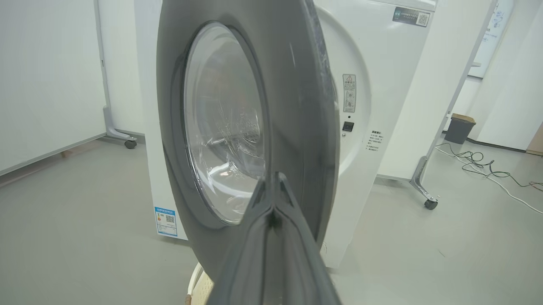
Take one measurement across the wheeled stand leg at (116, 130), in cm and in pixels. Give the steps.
True size ≈ 24.4 cm
Edges: (104, 116), (132, 149)
Size in pixels = √((132 - 104)² + (149 - 116)²) = 43 px
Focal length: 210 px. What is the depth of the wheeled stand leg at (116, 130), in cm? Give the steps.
Depth = focal length × true size / size in pixels = 210 × 24.4 / 43 = 119.2 cm
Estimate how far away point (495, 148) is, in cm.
246.1
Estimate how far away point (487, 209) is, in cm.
114.8
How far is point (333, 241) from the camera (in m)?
0.594
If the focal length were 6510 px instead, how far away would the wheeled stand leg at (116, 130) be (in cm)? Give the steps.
Depth = focal length × true size / size in pixels = 6510 × 24.4 / 43 = 3694.0 cm
